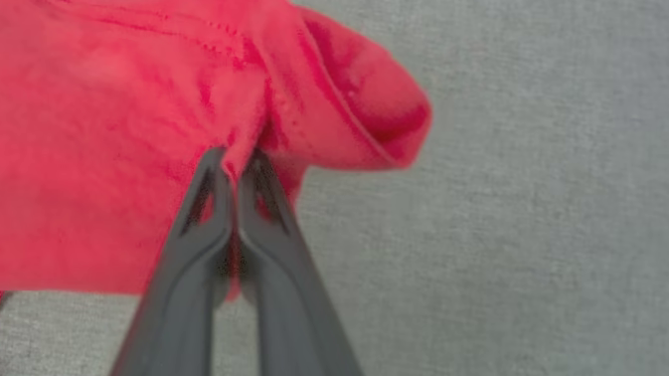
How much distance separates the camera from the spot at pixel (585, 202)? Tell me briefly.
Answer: The distance from the camera to the spot at pixel (585, 202) is 22 centimeters.
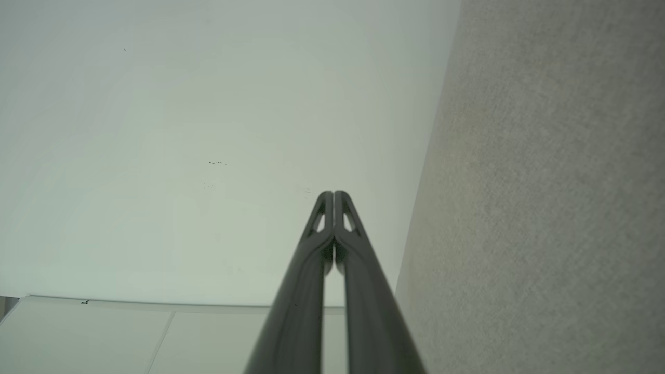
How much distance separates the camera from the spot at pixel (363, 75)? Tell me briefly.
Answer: The distance from the camera to the spot at pixel (363, 75) is 54 centimeters.
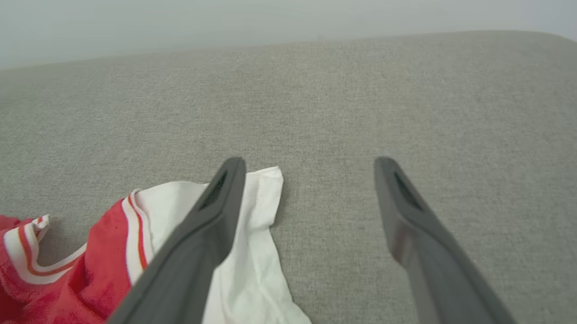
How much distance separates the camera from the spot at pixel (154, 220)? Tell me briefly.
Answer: The distance from the camera to the spot at pixel (154, 220) is 20 centimeters.
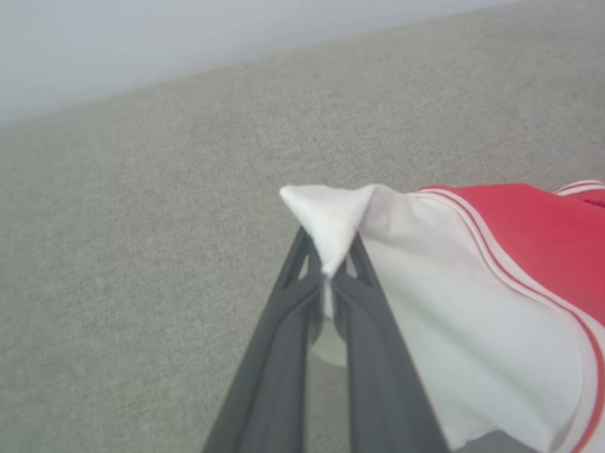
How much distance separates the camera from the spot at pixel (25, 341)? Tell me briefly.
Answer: The distance from the camera to the spot at pixel (25, 341) is 21 centimeters.
